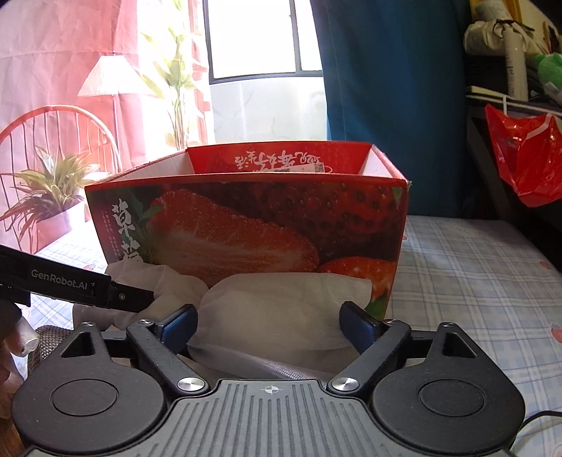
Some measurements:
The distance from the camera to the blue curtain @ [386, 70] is 35 centimeters.
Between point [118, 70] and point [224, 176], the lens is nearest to point [224, 176].
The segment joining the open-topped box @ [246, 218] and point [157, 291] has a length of 9 centimeters.
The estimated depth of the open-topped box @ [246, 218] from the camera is 19 centimeters.
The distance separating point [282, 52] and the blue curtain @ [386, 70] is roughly 186 centimeters.
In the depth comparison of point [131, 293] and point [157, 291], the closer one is point [131, 293].
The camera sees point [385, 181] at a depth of 15 centimeters.
